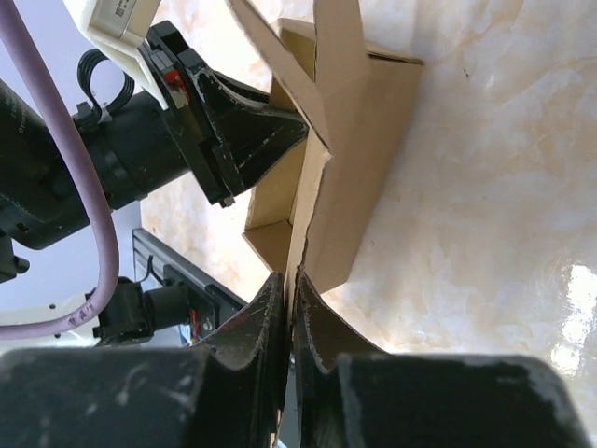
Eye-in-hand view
Q: Which is farther from the spot the photo was taken from, the point at (195, 252) or the point at (464, 148)?
[1] the point at (464, 148)
[2] the point at (195, 252)
A: [2]
Q: Could you estimate how far the point at (515, 67) is from the camera?
[1] 3.6 cm
[2] 11.0 cm
[3] 6.3 cm
[4] 19.4 cm
A: [4]
Q: Which of the point at (153, 272) and the point at (57, 315) is the camera farther from?
[1] the point at (57, 315)
[2] the point at (153, 272)
A: [2]
Q: Give me the range from the camera to the point at (365, 289).
[1] 29.7 cm
[2] 51.1 cm
A: [1]
